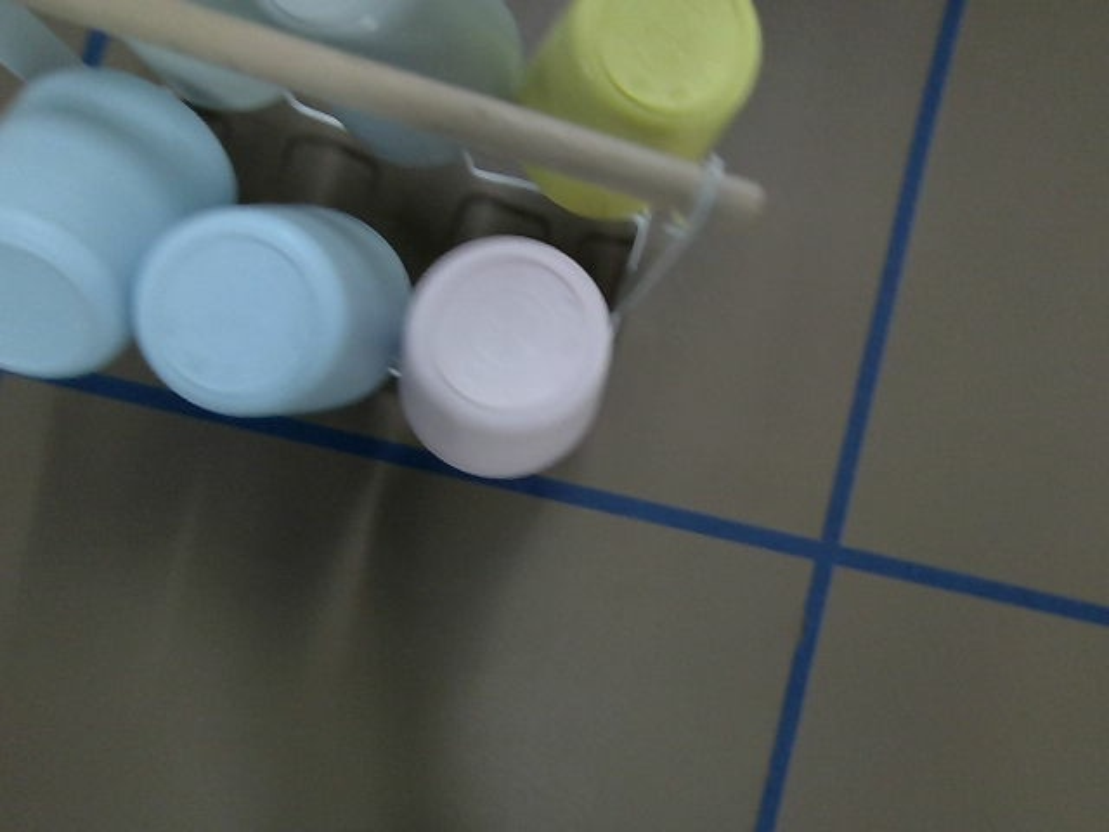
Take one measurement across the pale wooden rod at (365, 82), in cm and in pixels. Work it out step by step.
Real size ≈ 1.3 cm
Opposite edges: (357, 108), (372, 61)
Size in the image = √((372 − 357)² + (108 − 61)²) = 49 px
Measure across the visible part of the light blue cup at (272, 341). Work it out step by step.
Real size ≈ 5.7 cm
Opposite edges: (272, 207), (272, 415)
Size in the image = 415 − 207 = 208 px
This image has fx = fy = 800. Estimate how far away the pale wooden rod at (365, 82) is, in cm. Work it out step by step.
Depth = focal length × real size ÷ size in the image = 800 × 1.3 ÷ 49 = 21.2 cm
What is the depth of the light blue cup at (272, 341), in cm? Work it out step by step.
Depth = focal length × real size ÷ size in the image = 800 × 5.7 ÷ 208 = 21.9 cm
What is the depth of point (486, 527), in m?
0.376
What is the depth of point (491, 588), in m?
0.375
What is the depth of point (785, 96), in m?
0.400
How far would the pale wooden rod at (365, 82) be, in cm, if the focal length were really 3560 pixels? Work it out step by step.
Depth = focal length × real size ÷ size in the image = 3560 × 1.3 ÷ 49 = 94.4 cm
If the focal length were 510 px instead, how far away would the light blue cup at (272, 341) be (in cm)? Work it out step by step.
Depth = focal length × real size ÷ size in the image = 510 × 5.7 ÷ 208 = 14.0 cm
